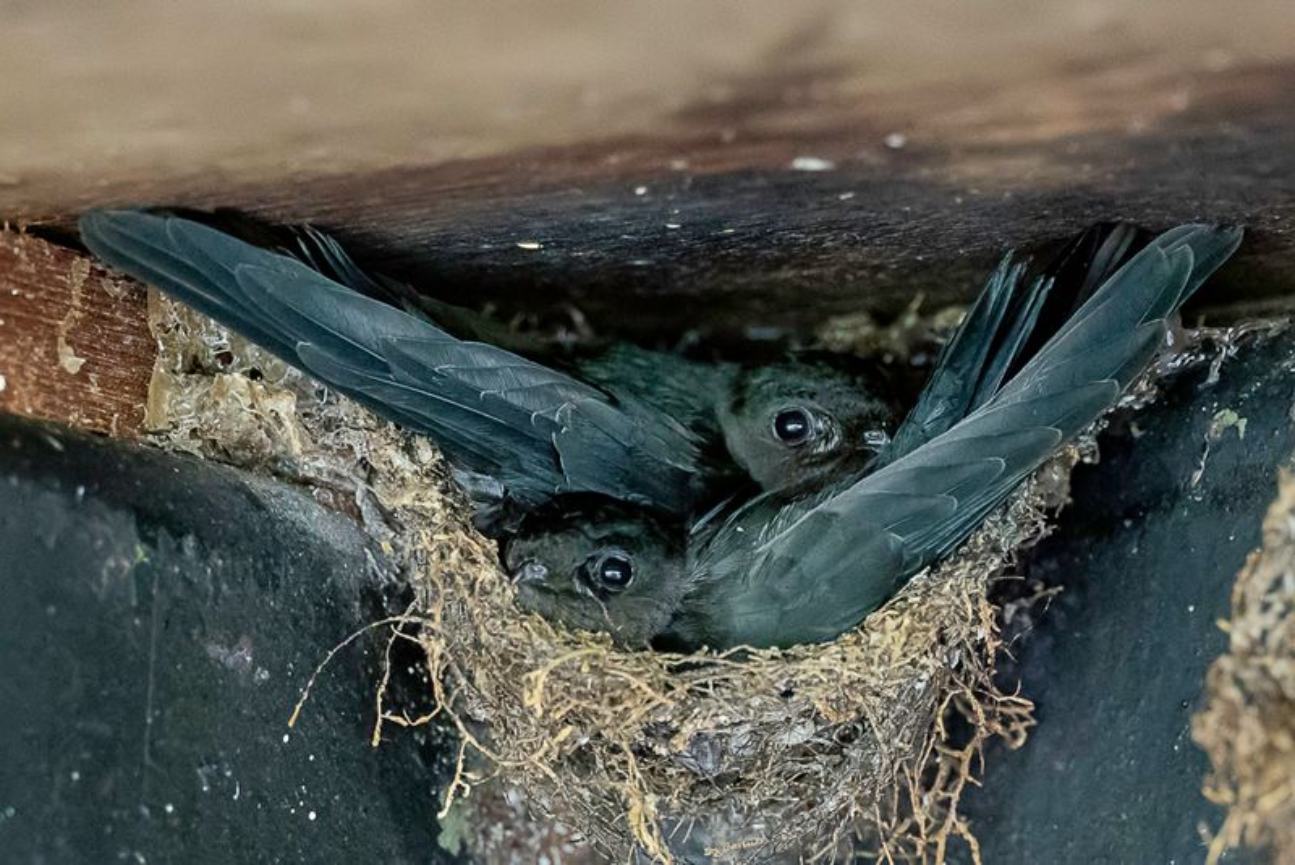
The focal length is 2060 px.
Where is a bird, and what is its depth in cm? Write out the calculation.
Location: (706, 402)
Edges: (83, 232), (957, 410)
Span in the image = √((957 - 83)² + (410 - 232)²) = 892 px
Real span ≈ 11.6 cm
Distance from the camera = focal length × real span / span in the image = 2060 × 11.6 / 892 = 26.8 cm
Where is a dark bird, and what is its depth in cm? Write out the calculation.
Location: (873, 511)
Edges: (562, 621), (1235, 245)
Span in the image = √((1235 - 562)² + (621 - 245)²) = 771 px
Real span ≈ 8.8 cm
Distance from the camera = focal length × real span / span in the image = 2060 × 8.8 / 771 = 23.5 cm
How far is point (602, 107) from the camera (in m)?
0.19
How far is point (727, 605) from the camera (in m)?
0.25
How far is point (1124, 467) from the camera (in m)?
0.25
